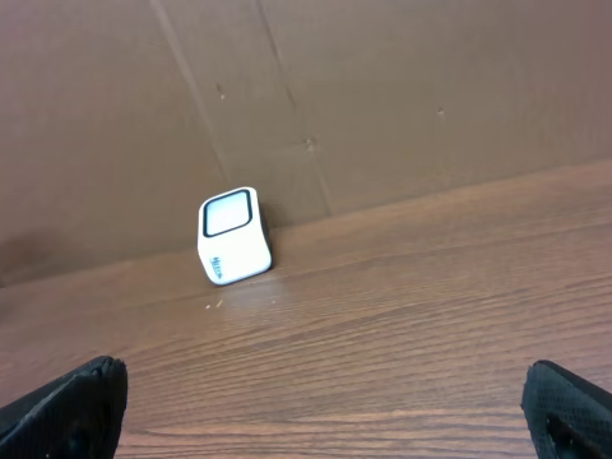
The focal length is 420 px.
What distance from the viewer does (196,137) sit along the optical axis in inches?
25.56

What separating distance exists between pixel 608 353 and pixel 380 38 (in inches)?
16.89

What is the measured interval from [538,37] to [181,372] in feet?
1.843

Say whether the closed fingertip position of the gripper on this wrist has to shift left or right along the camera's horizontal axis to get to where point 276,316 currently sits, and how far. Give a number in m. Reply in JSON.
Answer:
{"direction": "left", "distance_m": 0.038}

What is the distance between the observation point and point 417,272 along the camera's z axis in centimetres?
44.9

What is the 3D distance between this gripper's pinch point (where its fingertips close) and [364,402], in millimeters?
248

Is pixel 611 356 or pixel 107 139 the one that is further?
pixel 107 139

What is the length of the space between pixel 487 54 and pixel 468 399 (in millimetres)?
419

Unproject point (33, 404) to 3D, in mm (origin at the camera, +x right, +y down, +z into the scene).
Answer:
(-46, 29, 71)

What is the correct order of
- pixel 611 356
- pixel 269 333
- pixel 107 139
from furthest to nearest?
pixel 107 139
pixel 269 333
pixel 611 356

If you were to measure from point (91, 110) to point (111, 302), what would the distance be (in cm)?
30.5

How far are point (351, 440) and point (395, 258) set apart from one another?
0.239 meters

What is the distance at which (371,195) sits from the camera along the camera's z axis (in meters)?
0.633

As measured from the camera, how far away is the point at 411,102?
554 millimetres

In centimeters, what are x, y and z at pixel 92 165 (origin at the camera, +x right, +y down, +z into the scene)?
(-36.3, -11.0, 72.1)

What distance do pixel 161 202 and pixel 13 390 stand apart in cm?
33.8

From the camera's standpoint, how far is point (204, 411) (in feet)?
1.213

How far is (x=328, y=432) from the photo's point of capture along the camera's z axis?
30.5cm

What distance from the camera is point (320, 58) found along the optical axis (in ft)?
1.807

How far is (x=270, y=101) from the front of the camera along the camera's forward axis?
1.954ft

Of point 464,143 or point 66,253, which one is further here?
point 66,253

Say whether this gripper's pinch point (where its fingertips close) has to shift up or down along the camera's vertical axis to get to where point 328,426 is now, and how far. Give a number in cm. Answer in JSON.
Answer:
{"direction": "down", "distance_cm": 11.4}

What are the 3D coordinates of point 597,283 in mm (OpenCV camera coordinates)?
(252, 47, 342)

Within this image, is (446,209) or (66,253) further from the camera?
(66,253)

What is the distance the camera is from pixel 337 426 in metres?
0.308

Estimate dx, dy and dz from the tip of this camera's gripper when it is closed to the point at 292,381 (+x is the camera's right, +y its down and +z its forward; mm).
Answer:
(-16, 99, 270)

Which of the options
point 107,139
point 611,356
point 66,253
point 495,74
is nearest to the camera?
point 611,356
